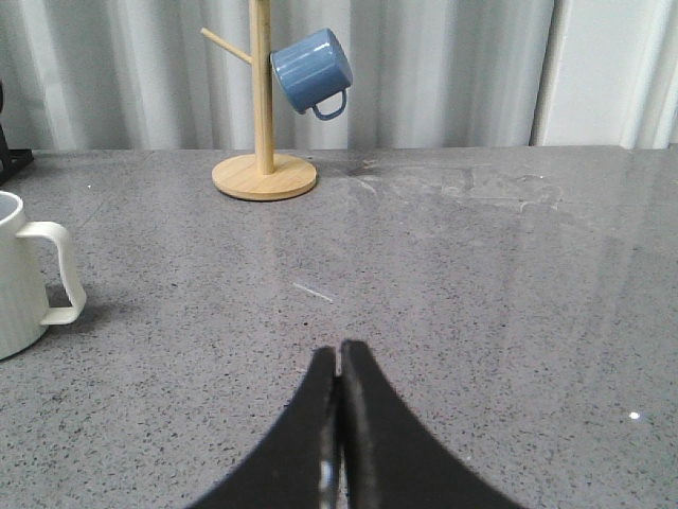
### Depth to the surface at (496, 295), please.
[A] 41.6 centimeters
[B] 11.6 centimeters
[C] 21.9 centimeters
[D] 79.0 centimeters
[A] 41.6 centimeters

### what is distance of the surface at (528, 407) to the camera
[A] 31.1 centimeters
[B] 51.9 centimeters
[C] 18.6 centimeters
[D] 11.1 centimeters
[A] 31.1 centimeters

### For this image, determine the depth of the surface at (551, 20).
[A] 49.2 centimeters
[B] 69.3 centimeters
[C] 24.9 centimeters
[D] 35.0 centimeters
[B] 69.3 centimeters

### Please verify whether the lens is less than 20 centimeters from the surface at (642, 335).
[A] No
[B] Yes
[A] No

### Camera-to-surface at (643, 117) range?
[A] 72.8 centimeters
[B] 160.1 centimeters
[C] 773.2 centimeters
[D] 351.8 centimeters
[A] 72.8 centimeters

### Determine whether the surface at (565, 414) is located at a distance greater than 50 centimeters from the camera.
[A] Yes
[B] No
[B] No

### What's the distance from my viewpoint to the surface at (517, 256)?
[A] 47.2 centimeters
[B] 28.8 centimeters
[A] 47.2 centimeters

